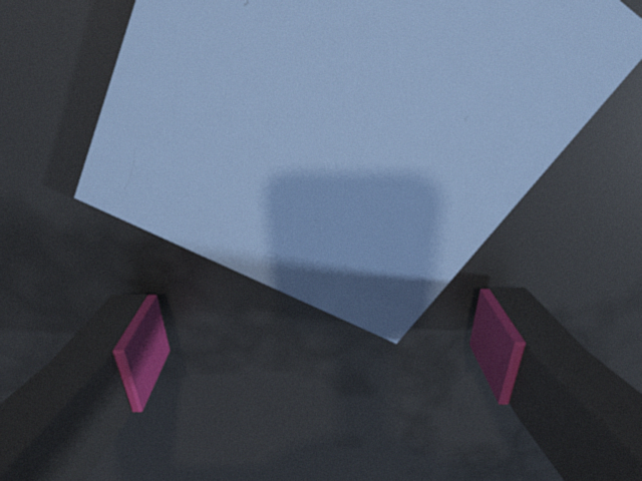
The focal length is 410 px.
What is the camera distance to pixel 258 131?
0.249ft

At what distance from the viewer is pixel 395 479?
0.135 meters

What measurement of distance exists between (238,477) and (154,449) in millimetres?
29

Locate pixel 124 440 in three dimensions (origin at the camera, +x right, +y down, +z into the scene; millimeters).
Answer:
(-60, 61, 124)

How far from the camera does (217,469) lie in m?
0.132

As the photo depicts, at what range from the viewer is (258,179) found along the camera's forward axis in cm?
8.0

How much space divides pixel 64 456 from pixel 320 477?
90mm

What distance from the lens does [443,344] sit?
108mm

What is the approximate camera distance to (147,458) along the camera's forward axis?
0.421ft

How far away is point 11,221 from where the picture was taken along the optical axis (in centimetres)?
8.9

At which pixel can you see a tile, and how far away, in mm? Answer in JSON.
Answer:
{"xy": [347, 133], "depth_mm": 76}

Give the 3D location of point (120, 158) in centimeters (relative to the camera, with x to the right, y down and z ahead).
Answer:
(-3.8, -1.6, 7.8)

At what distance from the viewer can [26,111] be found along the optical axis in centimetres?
7.8

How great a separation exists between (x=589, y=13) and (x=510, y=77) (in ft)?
0.049
